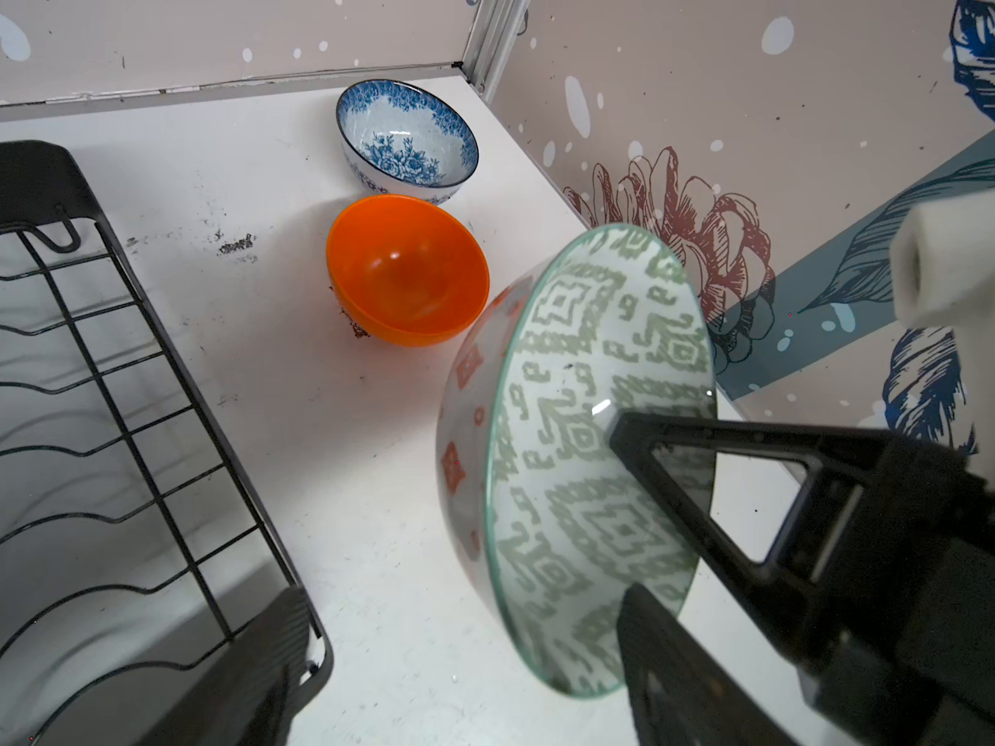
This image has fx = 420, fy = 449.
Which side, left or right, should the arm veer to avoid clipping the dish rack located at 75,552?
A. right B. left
A
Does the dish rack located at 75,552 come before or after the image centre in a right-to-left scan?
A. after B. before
A
